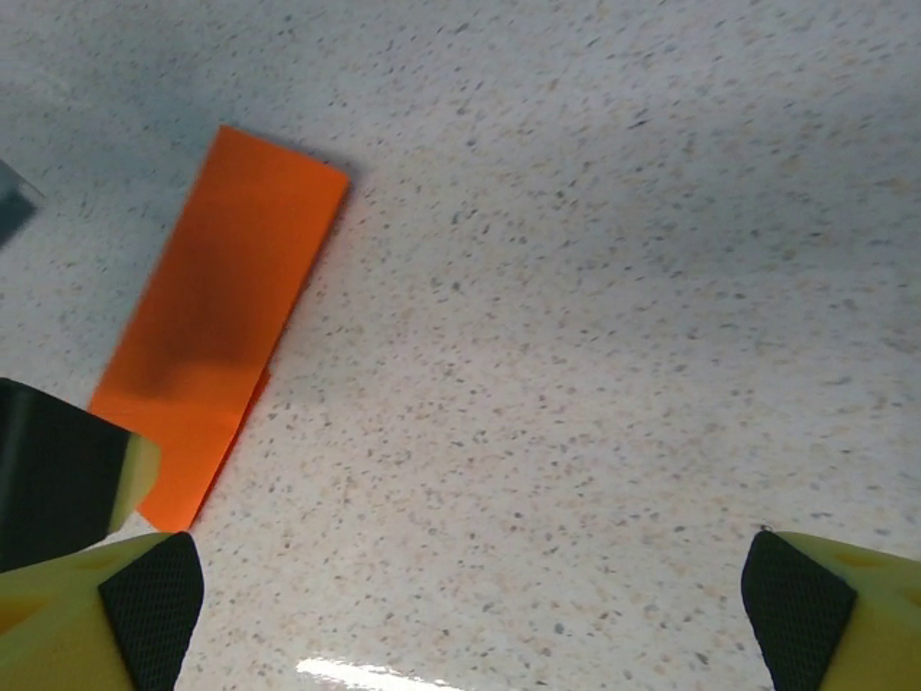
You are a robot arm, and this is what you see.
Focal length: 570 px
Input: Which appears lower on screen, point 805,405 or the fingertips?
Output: In the picture, the fingertips appear lower than point 805,405.
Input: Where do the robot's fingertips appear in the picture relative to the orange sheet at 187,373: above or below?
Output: In the picture, the robot's fingertips are below the orange sheet at 187,373.
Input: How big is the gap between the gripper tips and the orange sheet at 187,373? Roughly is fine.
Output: Something like 0.25 m.
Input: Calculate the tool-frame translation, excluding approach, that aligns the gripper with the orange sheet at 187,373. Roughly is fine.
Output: You'd move 0.15 m to the left and 0.07 m down.
